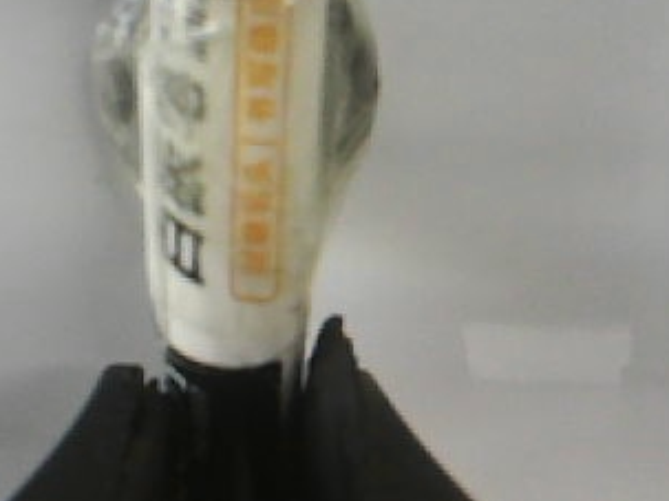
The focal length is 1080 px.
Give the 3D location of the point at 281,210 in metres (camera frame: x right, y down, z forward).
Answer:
(-0.005, -0.004, 0.106)

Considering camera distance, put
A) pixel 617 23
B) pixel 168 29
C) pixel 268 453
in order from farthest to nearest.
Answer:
pixel 617 23
pixel 268 453
pixel 168 29

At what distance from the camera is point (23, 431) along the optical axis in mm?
172

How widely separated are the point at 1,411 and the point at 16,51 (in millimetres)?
60

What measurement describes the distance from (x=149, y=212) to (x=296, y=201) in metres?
0.02

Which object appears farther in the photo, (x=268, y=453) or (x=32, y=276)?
(x=32, y=276)

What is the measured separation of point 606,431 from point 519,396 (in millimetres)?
16

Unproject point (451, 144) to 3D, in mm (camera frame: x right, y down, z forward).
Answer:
(16, -15, 150)

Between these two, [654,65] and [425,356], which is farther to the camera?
[425,356]

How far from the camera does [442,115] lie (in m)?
0.15

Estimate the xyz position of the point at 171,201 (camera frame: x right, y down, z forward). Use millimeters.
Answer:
(-16, -5, 106)

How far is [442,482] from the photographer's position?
3.84 inches

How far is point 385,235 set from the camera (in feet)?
0.51

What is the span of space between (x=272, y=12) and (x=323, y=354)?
0.04 m

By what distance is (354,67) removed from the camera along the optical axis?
11.4cm

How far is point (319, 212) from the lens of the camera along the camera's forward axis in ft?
0.36

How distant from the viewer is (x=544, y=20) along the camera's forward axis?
14.3 centimetres

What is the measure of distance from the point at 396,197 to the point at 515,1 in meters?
0.03

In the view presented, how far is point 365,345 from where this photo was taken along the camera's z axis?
0.544 feet

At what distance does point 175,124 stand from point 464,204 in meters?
0.06

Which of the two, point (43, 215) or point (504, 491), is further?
point (504, 491)

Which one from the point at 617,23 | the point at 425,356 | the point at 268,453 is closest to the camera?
the point at 268,453

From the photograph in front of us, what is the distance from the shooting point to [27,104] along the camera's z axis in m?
0.15
